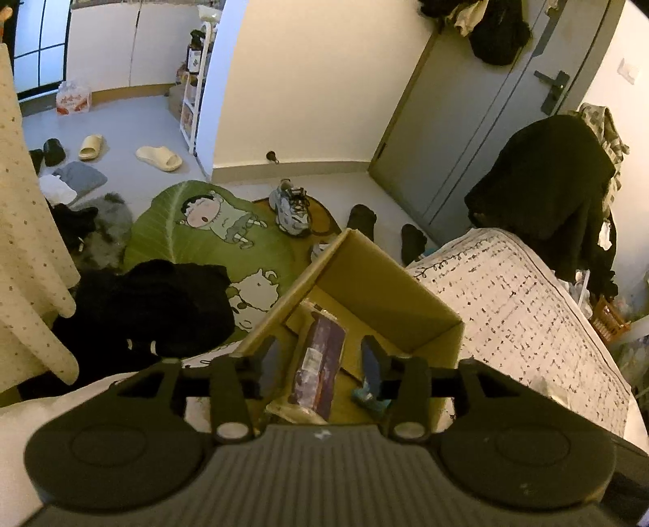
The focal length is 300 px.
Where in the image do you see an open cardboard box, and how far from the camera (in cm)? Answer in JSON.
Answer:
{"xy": [385, 292], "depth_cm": 30.2}

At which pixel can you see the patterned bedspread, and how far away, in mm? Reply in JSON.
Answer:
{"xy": [519, 316], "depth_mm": 451}

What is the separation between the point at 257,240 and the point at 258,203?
0.684 ft

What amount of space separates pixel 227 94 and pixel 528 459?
1.148 meters

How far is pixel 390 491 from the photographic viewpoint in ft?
0.137

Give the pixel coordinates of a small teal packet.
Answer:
(367,395)

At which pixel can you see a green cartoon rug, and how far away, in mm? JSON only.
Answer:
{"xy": [211, 231], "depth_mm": 970}

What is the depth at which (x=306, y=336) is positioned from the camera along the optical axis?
264 millimetres

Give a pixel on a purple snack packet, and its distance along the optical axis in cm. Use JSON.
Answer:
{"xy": [319, 361], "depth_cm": 24.5}

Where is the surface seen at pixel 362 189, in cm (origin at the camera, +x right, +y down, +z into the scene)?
(20.5, -41.5, 149.6)

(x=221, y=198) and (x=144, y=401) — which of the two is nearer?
(x=144, y=401)

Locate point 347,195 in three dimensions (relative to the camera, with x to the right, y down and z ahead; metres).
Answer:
(0.117, -0.357, 1.401)

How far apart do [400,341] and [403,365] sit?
24.4cm

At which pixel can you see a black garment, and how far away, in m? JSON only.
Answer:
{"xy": [154, 308], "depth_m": 0.644}

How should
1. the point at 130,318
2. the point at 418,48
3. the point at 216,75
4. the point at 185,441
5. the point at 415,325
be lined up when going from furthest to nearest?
1. the point at 418,48
2. the point at 216,75
3. the point at 130,318
4. the point at 415,325
5. the point at 185,441

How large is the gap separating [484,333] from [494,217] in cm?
43.4

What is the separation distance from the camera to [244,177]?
1209 mm

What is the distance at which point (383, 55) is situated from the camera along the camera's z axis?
3.506 feet

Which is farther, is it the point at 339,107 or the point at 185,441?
the point at 339,107

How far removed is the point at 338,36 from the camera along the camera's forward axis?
90.6 centimetres

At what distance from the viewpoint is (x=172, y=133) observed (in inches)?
50.79

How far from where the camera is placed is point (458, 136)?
1172 mm

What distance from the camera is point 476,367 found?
8.7 cm
